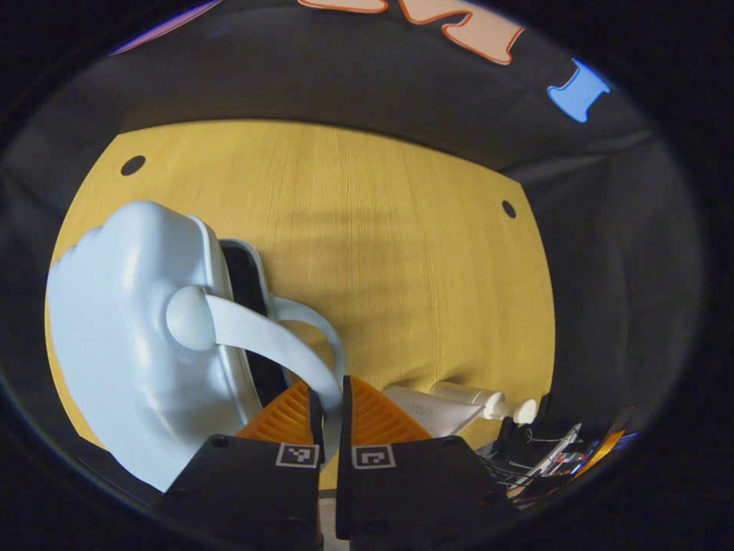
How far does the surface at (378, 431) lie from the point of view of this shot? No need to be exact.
86 millimeters
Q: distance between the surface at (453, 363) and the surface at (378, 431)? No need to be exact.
311 millimeters
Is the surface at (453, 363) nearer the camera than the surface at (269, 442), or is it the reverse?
the surface at (269, 442)
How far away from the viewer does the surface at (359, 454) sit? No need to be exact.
63 millimeters
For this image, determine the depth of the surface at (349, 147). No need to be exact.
392 millimeters
